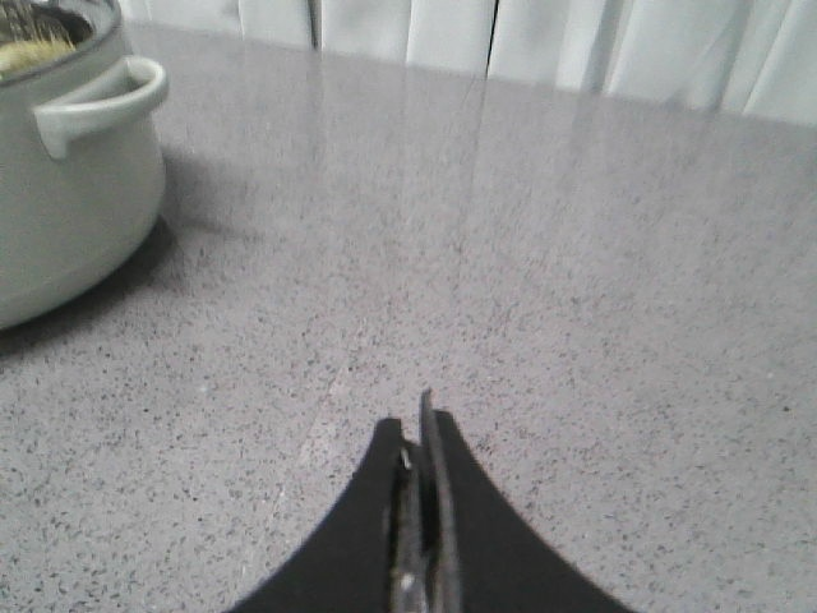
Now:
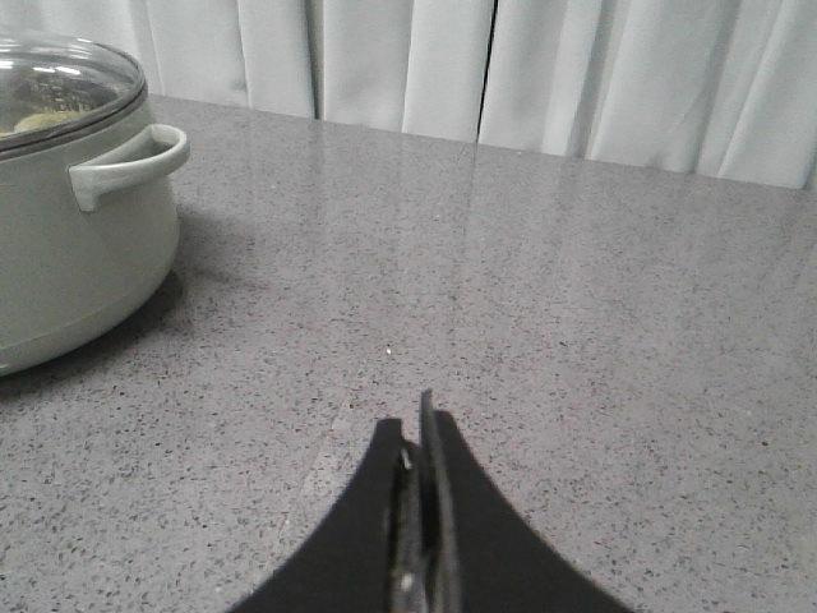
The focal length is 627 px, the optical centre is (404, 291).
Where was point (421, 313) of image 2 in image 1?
[425, 267]
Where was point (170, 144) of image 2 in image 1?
[146, 81]
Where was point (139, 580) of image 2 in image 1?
[127, 557]
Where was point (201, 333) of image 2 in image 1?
[191, 290]
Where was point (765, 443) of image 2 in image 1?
[786, 409]
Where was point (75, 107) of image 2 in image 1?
[47, 36]
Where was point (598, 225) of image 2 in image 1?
[614, 168]
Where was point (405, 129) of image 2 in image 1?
[410, 59]
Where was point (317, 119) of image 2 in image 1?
[315, 48]
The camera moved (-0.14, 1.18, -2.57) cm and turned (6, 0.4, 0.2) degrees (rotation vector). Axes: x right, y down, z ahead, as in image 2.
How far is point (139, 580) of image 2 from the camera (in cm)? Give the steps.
Same point in image 1: (127, 557)
Lens distortion: small
Without the rotation = (127, 557) rotated by (-6, -0.4, -0.2) degrees = (108, 640)
Shift in y = 640 − 580 = 60 px
Pixels from centre = 640 − 291 = 349 px
Depth = (focal length × move down − pixels from centre × move ahead) ÷ shift = (627 × 1.18 − 349 × (-2.57)) ÷ 60 = (739.86 − (-896.93)) ÷ 60 = 1636.79 ÷ 60 = 27.3 cm
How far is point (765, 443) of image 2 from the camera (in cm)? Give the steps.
Same point in image 1: (786, 409)
Lens distortion: small
Without the rotation = (786, 409) rotated by (-6, -0.4, -0.2) degrees = (790, 477)
Shift in y = 477 − 443 = 34 px
Pixels from centre = 477 − 291 = 186 px
Depth = (focal length × move down − pixels from centre × move ahead) ÷ shift = (627 × 1.18 − 186 × (-2.57)) ÷ 34 = (739.86 − (-478.02)) ÷ 34 = 1217.88 ÷ 34 = 35.8 cm
